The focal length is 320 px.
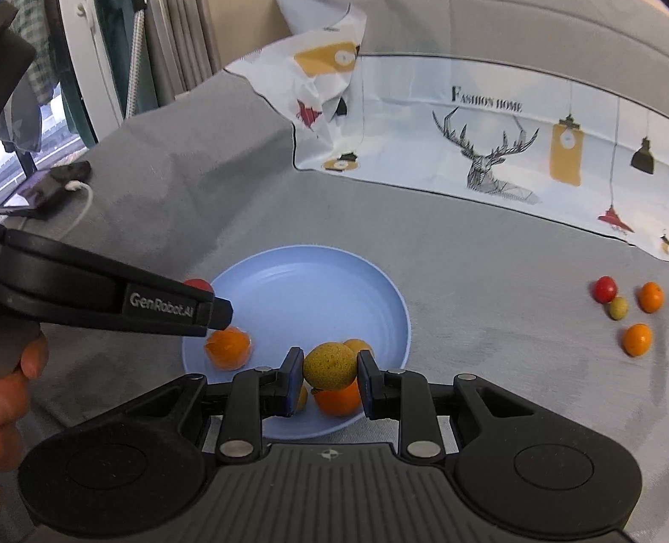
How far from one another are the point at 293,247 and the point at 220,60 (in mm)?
864

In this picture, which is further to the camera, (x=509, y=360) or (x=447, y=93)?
(x=447, y=93)

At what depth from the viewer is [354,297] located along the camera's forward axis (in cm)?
29.6

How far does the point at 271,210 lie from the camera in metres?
0.427

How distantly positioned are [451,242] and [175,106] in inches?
15.33

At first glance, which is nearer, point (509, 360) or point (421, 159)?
point (509, 360)

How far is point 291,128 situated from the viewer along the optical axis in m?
0.437

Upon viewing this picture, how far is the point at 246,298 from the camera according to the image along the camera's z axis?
0.304 m

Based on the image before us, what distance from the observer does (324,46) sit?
0.447 metres

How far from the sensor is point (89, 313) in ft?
0.198

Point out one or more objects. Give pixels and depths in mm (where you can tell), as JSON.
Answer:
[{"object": "orange", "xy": [229, 348], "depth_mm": 237}, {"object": "small green fruit", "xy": [617, 308]}, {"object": "speckled yellow-green fruit", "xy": [330, 366], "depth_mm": 129}, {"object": "phone", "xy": [49, 188]}, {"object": "yellowish fruit", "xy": [360, 346]}, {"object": "small tomato", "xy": [605, 289], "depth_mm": 263}]

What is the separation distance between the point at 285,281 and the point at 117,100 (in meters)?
0.940

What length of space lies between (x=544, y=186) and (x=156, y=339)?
0.583 m

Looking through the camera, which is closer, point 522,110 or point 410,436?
point 410,436

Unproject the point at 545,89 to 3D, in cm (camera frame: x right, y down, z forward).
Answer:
(35.1, -30.7, 38.0)

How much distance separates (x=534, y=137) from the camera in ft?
1.414

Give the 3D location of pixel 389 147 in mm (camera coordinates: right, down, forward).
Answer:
(99, -224, 538)

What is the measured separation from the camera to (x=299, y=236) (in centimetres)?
38.6
